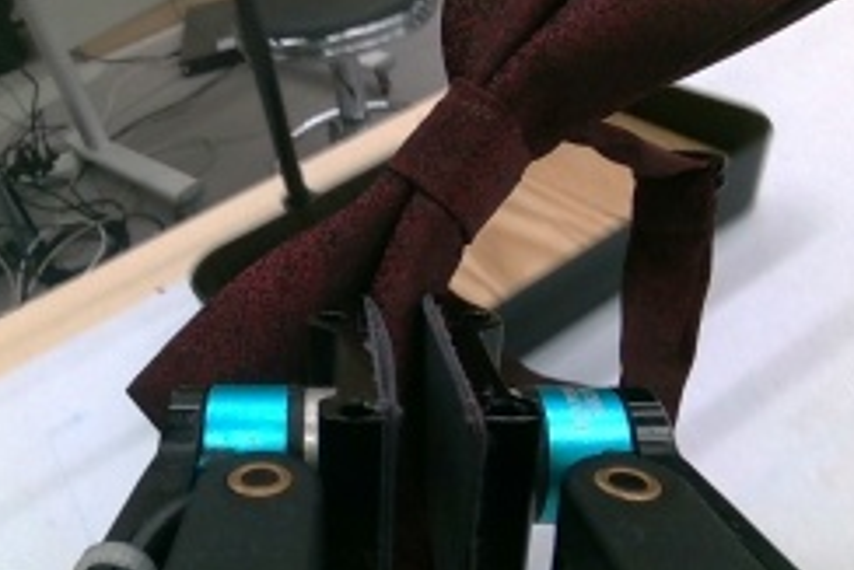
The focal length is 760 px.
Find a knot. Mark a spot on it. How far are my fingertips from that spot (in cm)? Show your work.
Where the fingertips would meet: pixel (387, 375), depth: about 11.4 cm
Knot: pixel (463, 159), depth: about 9.0 cm
Ahead = object depth - fingertip depth = 9.0 - 11.4 = -2.4 cm
Right of the fingertips: about 0.7 cm
Down from the fingertips: about -2.7 cm
Distance = sqrt(ahead^2 + right^2 + down^2) = sqrt((-2.4)^2 + 0.7^2 + (-2.7)^2) = 3.7 cm
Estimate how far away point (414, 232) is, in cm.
9.2
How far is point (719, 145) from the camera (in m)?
0.28
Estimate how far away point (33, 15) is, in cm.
154.1
